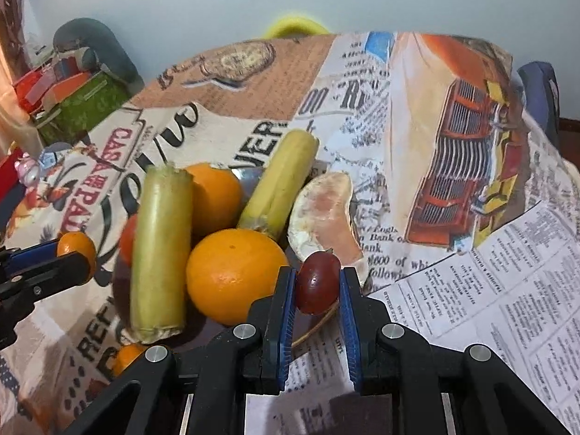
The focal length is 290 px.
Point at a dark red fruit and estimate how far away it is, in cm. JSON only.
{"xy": [318, 280], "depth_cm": 11.4}
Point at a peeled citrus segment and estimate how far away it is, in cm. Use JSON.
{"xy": [321, 217], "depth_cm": 20.5}
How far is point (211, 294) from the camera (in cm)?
14.6
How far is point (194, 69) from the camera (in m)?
0.424
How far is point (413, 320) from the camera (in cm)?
16.2
